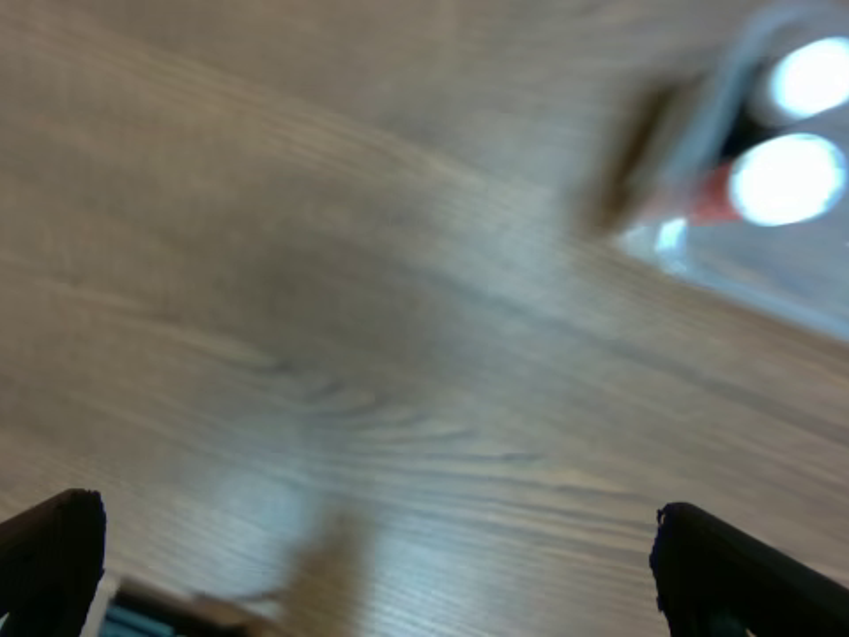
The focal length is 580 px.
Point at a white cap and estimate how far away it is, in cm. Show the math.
Location: (789, 174)
Opposite edges: (778, 139), (798, 222)
Size in the image = √((798 - 778)² + (222 - 139)²) = 85 px
Actual size ≈ 3.4 cm
Distance = focal length × actual size / size in the image = 580 × 3.4 / 85 = 23.2 cm
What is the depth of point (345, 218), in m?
0.37
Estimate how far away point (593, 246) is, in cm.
36.8
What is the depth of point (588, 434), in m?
0.38
